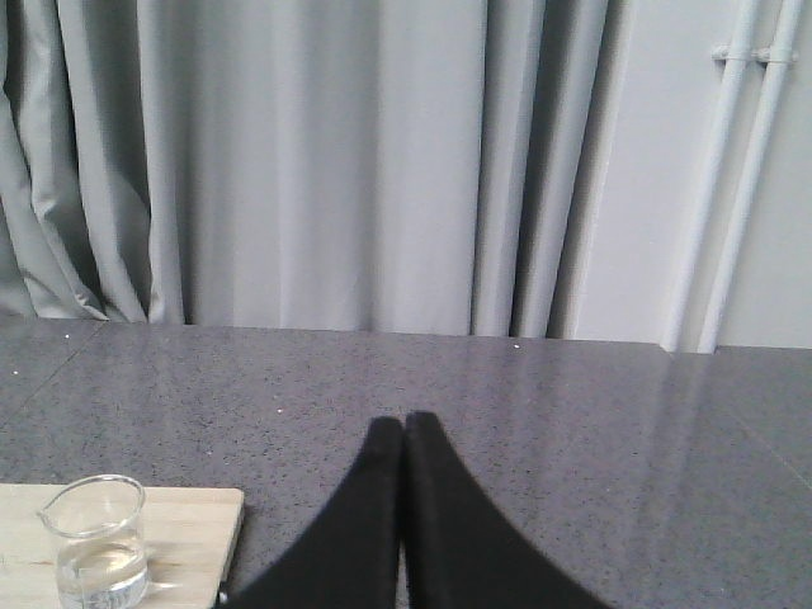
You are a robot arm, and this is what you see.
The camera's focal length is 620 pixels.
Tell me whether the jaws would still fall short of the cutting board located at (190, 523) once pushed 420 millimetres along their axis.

No.

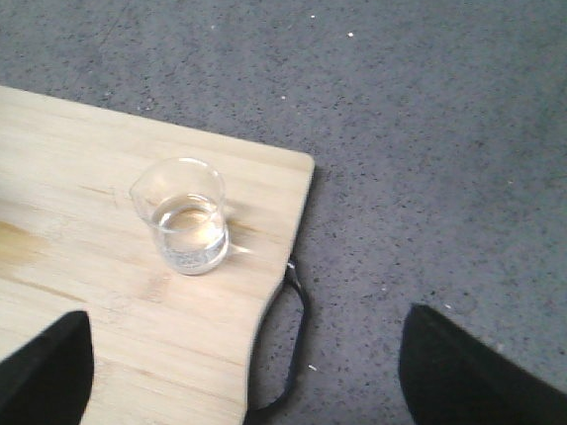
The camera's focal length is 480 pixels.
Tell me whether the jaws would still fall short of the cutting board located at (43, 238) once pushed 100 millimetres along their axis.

Yes.

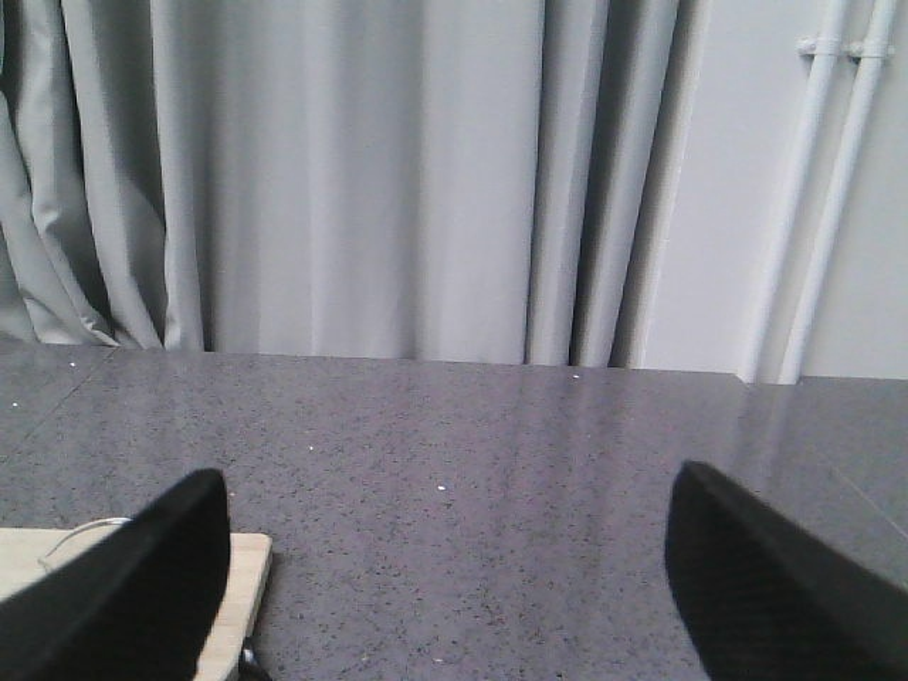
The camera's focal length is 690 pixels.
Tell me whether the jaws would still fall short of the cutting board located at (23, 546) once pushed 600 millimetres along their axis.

No.

